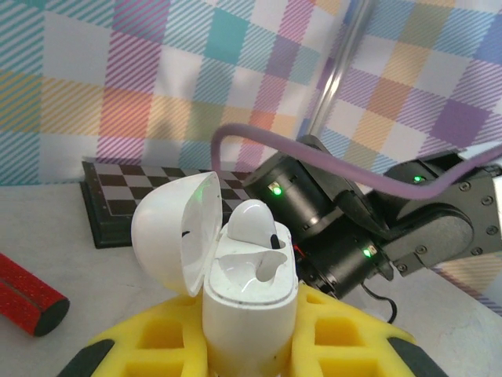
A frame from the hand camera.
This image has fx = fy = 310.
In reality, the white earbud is 1.2 centimetres wide.
